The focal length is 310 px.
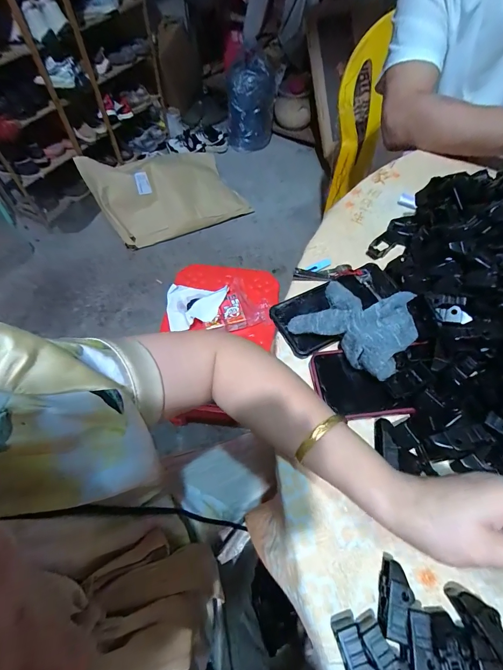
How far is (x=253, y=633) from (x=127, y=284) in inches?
54.77

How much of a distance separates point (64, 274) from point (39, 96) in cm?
78.1

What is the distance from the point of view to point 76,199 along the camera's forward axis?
1814mm

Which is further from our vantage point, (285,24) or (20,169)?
(285,24)

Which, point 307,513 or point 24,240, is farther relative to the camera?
point 24,240

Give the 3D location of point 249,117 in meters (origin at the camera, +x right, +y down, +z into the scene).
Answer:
(-0.013, -1.365, 1.971)

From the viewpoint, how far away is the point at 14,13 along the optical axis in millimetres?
1212

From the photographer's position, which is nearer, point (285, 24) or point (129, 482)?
point (129, 482)

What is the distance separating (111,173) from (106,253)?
377 millimetres

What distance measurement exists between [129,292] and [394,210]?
1.342m

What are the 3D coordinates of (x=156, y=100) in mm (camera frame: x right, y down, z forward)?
(-619, -1529, 2048)

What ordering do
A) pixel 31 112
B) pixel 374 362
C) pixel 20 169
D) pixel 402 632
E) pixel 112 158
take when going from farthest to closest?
pixel 112 158 > pixel 20 169 > pixel 31 112 > pixel 374 362 > pixel 402 632

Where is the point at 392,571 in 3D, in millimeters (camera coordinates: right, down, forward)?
(111, 185, 244)

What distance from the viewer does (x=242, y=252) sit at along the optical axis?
1678 millimetres

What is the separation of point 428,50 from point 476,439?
71.4cm

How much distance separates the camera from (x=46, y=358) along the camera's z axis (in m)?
0.203

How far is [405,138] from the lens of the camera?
626 mm

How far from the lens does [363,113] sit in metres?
1.707

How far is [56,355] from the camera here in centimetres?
20.9

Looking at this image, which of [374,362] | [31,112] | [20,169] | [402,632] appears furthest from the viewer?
[20,169]

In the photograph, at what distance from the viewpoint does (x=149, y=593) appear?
259 mm

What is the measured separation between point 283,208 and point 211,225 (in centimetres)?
47.8

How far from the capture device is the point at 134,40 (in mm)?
1743
